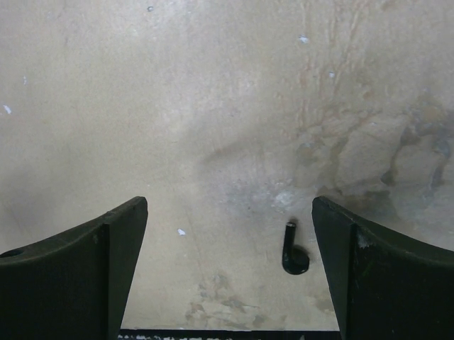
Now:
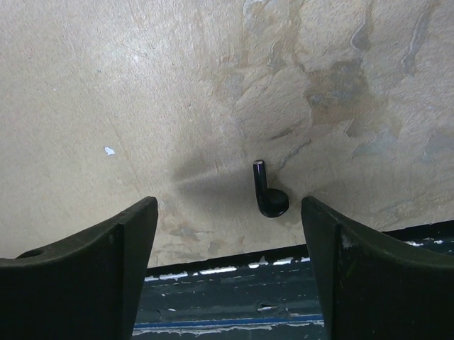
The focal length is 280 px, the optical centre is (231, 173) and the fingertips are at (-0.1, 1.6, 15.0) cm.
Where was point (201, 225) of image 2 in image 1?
[249, 300]
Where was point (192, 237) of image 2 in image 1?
[240, 309]
